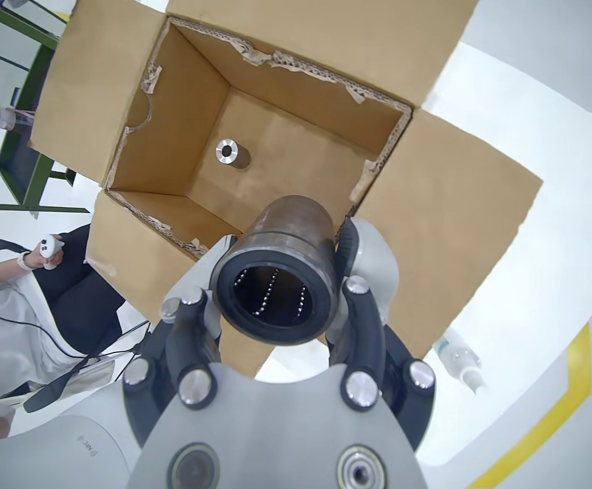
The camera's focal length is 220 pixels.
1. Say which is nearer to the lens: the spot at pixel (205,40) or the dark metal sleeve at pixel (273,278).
That would be the dark metal sleeve at pixel (273,278).
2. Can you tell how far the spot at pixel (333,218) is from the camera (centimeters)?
35.4 cm from the camera.
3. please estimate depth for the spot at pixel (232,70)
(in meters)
0.304 m or so.
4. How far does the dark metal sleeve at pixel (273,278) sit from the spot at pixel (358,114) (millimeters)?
213 mm or so.
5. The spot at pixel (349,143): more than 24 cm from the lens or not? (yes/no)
yes
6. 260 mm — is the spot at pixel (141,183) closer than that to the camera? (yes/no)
no
